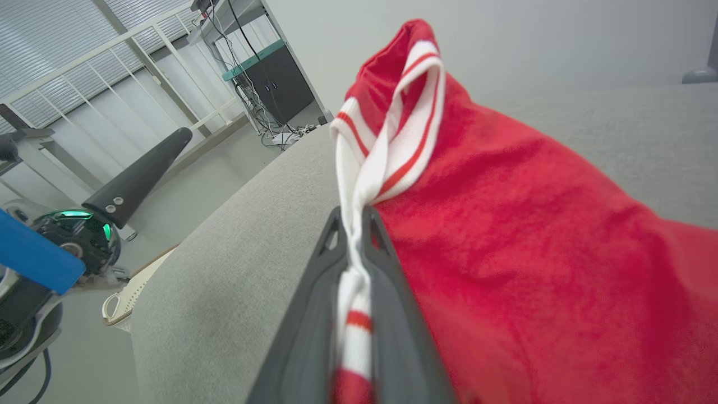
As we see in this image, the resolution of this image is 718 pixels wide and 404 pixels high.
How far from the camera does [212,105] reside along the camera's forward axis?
227.2 centimetres

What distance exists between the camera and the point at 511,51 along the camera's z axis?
0.55 meters

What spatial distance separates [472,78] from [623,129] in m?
0.48

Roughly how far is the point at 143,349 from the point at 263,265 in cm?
15.2

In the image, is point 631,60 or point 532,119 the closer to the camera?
point 532,119

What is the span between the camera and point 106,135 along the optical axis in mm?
1911

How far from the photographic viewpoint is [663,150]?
0.594 ft

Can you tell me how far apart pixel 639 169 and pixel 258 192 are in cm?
42.3

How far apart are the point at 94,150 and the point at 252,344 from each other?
247.7 centimetres

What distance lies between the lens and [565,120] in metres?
0.26

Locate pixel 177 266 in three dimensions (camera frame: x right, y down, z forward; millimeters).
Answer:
(-241, 91, 361)

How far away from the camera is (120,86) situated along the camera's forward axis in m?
1.93

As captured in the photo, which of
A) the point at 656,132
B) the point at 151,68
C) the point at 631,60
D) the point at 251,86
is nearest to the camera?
the point at 656,132

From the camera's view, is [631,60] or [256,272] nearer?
[256,272]

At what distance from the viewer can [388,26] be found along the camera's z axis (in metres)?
0.68

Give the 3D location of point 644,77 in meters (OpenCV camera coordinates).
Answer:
(0.473, -0.199, 0.428)

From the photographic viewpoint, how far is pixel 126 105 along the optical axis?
195.8 centimetres
